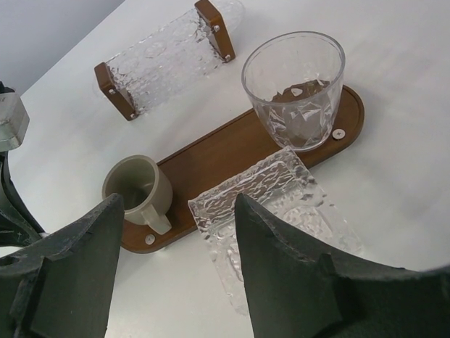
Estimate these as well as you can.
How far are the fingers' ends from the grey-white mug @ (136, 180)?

20.9 cm

